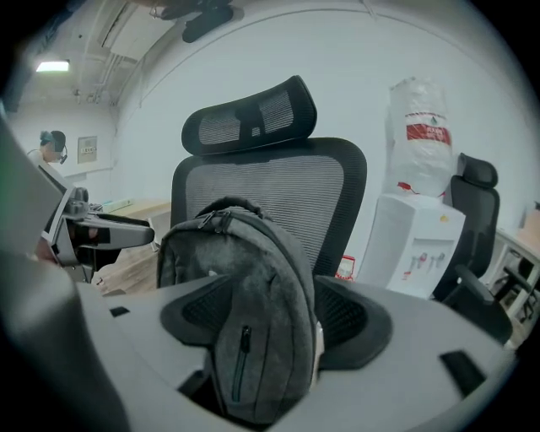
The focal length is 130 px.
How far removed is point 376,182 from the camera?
48.7cm

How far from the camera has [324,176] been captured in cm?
22.5

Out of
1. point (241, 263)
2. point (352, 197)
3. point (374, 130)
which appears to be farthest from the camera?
point (374, 130)

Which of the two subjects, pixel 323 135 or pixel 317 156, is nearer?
pixel 317 156

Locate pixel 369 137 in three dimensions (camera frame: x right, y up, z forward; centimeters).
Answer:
(44.7, 35.7, 43.7)

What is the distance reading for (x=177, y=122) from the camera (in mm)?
743

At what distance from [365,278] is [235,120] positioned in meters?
0.816

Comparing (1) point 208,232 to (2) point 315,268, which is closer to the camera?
(1) point 208,232

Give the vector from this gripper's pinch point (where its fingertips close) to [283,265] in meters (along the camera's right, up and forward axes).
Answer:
(0.020, 0.005, 0.013)

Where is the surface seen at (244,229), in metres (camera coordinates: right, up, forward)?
(-0.028, -0.014, 0.133)

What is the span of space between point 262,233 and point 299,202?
134 mm

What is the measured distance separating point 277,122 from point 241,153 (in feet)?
0.365

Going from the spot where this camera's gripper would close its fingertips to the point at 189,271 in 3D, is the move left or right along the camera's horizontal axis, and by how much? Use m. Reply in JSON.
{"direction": "left", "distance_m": 0.145}

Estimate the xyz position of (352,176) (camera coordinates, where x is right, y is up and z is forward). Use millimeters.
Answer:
(140, 67, 191)

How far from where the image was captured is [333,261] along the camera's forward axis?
7.67 inches

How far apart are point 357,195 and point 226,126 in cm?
33.9

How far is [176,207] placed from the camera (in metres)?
0.362

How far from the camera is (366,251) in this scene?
0.554 m

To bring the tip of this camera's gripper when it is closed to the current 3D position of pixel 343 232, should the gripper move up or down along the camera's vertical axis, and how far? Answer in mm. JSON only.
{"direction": "up", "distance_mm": 26}

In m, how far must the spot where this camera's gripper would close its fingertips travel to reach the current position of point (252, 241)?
0.036

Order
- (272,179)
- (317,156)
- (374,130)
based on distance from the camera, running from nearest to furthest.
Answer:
(317,156)
(272,179)
(374,130)

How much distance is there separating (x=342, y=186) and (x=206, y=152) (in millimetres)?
342

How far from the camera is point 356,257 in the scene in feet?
2.026

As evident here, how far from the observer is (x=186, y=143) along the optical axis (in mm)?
290

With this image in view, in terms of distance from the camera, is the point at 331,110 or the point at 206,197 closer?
the point at 206,197

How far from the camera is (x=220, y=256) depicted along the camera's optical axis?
0.145 meters

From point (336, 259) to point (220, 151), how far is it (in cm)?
35.5
